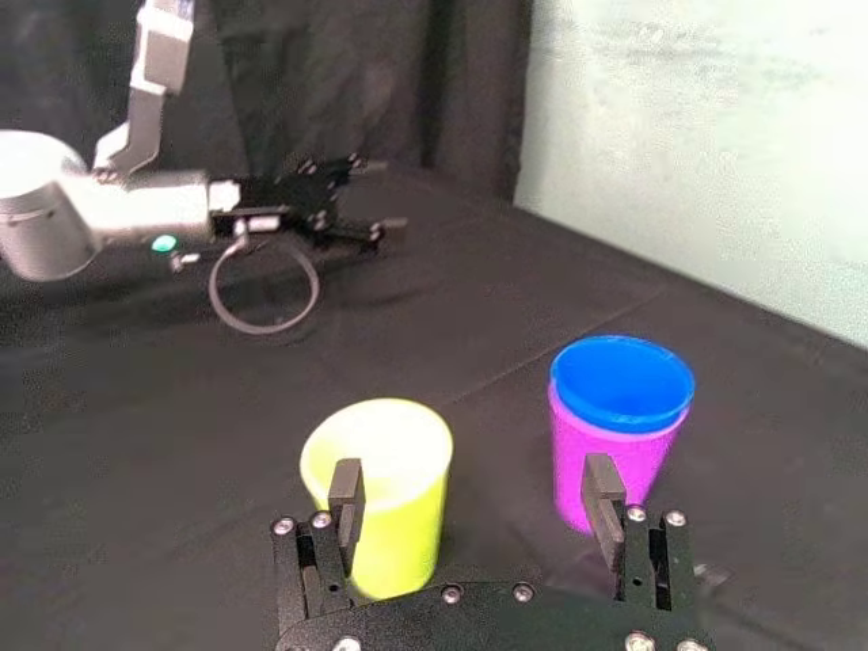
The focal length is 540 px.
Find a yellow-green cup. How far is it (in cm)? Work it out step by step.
Pixel: (402, 440)
Edge pixels: (351, 405), (433, 570)
Size in pixels = √((433 − 351)² + (570 − 405)²) = 184 px
Physical size ≈ 9.1 cm
Distance from the camera = focal length × physical size / size in pixels = 540 × 9.1 / 184 = 26.7 cm
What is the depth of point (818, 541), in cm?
27.7
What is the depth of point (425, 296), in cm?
50.7
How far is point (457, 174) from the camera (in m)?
0.95
